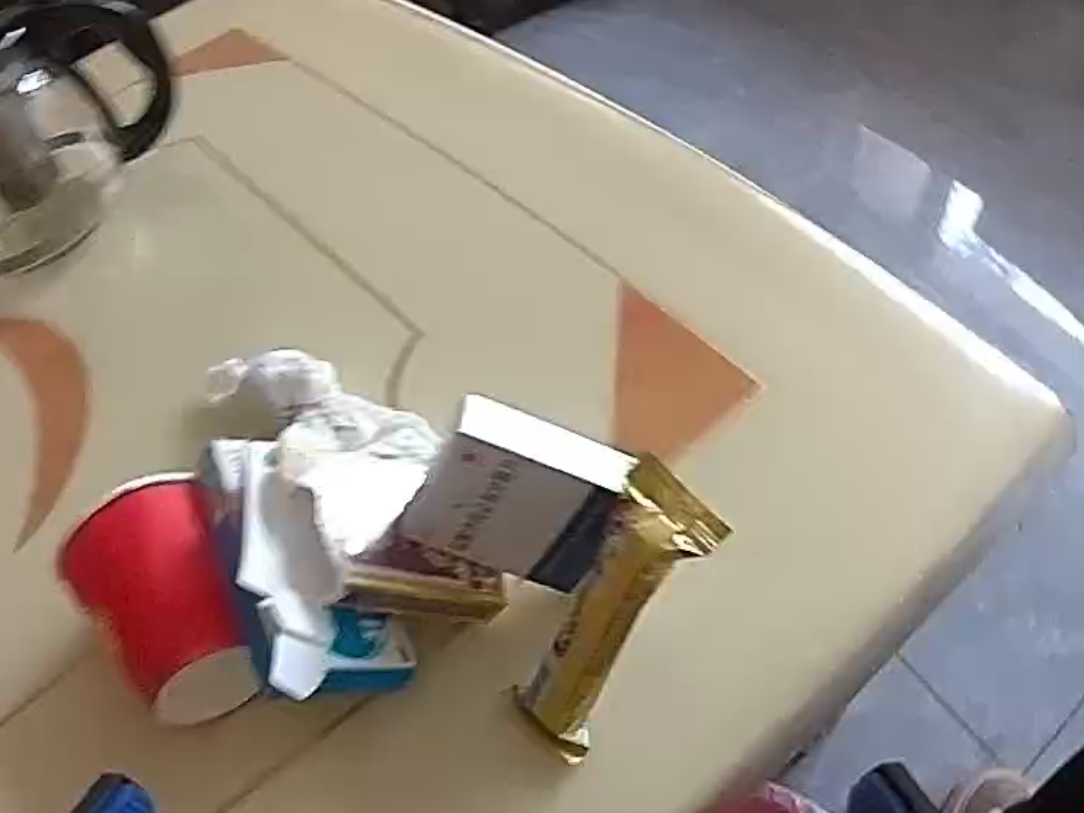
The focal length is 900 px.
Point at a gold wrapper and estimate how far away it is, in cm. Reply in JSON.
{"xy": [657, 525], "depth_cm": 29.4}
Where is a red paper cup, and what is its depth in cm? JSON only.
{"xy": [140, 564], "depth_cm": 32.9}
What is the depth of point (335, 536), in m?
0.33
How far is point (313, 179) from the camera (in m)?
0.53
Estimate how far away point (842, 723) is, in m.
0.79
